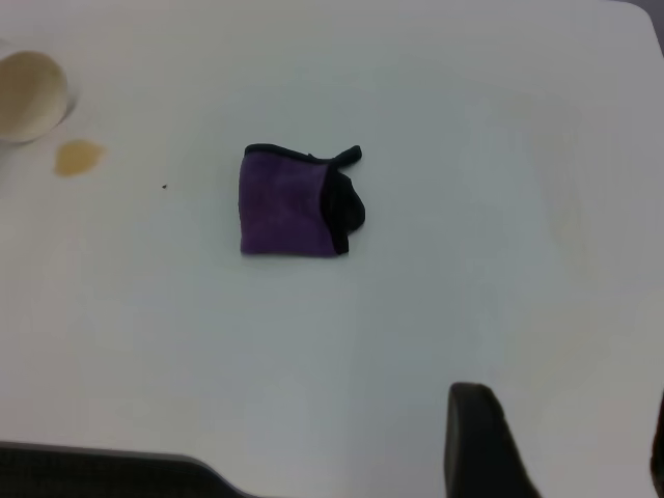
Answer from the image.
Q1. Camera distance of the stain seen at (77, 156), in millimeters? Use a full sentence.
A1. Measured from the camera, the stain seen at (77, 156) is 607 mm away.

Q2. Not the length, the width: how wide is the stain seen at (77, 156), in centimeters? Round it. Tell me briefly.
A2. Measured across, the stain seen at (77, 156) comes to 4 cm.

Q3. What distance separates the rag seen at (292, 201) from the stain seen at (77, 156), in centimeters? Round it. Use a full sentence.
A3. As the crow flies, the rag seen at (292, 201) to the stain seen at (77, 156) is 21 cm.

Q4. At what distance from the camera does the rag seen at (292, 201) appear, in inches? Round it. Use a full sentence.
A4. In camera coordinates, the rag seen at (292, 201) has a depth of 22 in.

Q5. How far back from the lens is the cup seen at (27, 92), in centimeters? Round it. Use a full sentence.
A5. The z-distance from the camera to the cup seen at (27, 92) is 62 cm.

